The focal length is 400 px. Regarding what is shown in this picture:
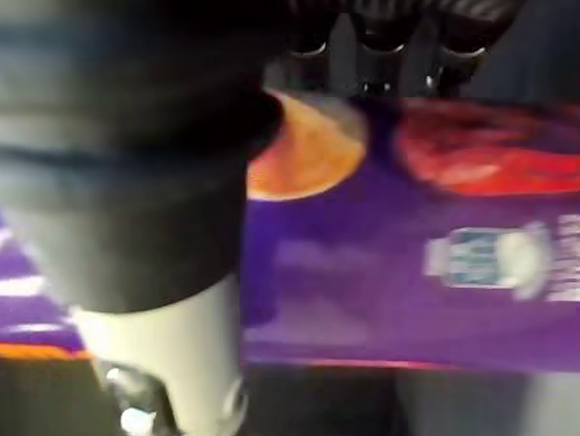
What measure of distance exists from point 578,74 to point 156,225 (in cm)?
13.0

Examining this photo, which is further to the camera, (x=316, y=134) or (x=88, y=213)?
(x=316, y=134)

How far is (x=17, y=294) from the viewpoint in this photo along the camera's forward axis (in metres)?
0.090

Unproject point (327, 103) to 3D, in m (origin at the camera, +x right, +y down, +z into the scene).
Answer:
(0.009, -0.026, 0.090)

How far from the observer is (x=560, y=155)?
79 millimetres

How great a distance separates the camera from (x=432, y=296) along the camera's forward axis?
0.080 meters

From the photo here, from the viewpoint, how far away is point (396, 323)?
83 millimetres

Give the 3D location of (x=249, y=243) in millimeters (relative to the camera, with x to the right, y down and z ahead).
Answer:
(-8, 5, 82)

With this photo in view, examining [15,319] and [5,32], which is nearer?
[5,32]

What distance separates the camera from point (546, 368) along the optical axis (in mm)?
85

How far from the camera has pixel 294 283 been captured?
83mm

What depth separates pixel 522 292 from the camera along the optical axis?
7.7cm

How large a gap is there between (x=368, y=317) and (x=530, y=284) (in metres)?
0.033

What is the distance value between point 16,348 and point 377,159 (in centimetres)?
9.3

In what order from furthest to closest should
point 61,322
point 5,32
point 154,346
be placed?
point 61,322
point 154,346
point 5,32

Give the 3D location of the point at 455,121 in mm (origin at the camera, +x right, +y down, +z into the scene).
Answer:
(37, -21, 85)

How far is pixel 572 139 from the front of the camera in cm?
8.1

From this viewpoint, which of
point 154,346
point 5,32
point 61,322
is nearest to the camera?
point 5,32

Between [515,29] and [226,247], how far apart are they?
0.491 feet

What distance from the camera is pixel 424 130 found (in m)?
0.085

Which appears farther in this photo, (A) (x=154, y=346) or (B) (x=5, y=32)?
(A) (x=154, y=346)

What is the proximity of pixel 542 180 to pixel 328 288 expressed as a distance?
0.160 ft
